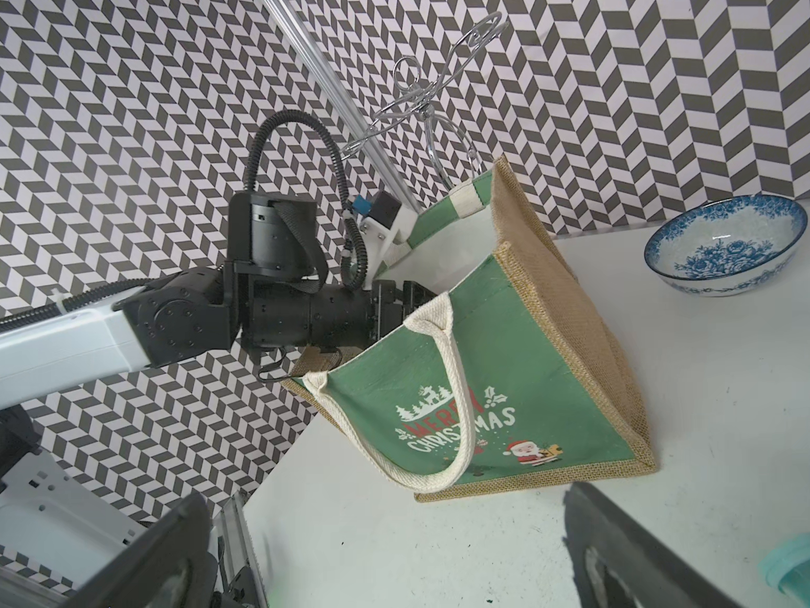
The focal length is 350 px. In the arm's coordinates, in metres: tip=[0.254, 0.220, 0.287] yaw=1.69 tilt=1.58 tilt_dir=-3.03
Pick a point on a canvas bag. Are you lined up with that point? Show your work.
Canvas bag: pixel (505, 357)
Spot straight below the gripper: below the image
Offset right in the image: about 0.051 m
Offset up in the image: about 0.161 m
Image right, in the arm's axes = (cos(yaw), sin(yaw)) = (cos(1.69), sin(1.69)) = (-0.119, 0.993)
Image up, in the arm's axes = (-sin(yaw), cos(yaw)) = (-0.993, -0.119)
Move = offset right * image right + offset up * image up = 0.051 * (-0.119, 0.993) + 0.161 * (-0.993, -0.119) = (-0.166, 0.031) m
Target = tip + move = (0.254, 0.220) + (-0.166, 0.031) = (0.088, 0.251) m
Distance to move = sqrt((-0.166)^2 + 0.031^2) = 0.169 m
Lined up (within 0.02 m)? 0.169 >= 0.02, so no
